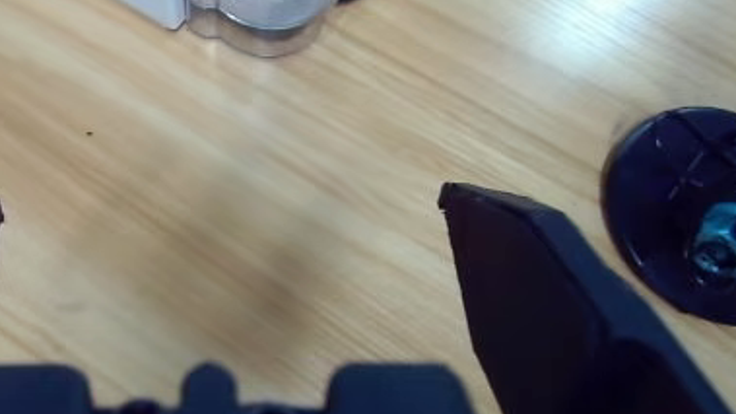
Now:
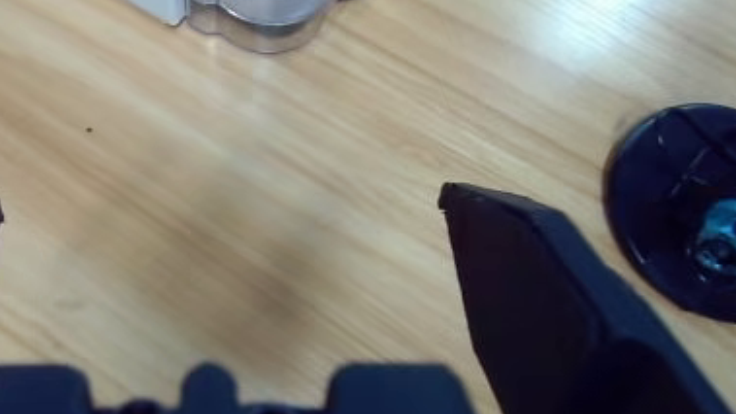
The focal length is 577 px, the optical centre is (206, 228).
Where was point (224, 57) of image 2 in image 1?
[223, 60]
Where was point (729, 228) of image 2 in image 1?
[726, 230]
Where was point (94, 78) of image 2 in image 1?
[94, 82]
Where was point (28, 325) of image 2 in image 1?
[28, 328]
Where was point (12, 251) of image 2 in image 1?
[13, 254]
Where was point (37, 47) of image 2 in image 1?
[38, 51]
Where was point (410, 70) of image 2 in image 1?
[409, 74]
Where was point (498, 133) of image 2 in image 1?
[496, 136]
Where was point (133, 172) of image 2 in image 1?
[132, 175]
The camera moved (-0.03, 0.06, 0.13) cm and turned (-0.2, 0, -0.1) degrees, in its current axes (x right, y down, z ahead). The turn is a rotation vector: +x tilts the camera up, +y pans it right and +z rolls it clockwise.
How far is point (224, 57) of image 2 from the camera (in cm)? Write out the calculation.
Same point in image 1: (223, 60)
Lens distortion: small
Corrected for the turn = (223, 60) rotated by (0.2, 0, 0.1) degrees = (223, 58)
Disparity in x = 223 - 224 = -1 px, too small to triangulate
Depth by eye ~ 31.2 cm
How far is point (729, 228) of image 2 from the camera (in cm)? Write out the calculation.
Same point in image 1: (726, 230)
Lens distortion: too large to triangulate
Depth by eye ~ 23.6 cm
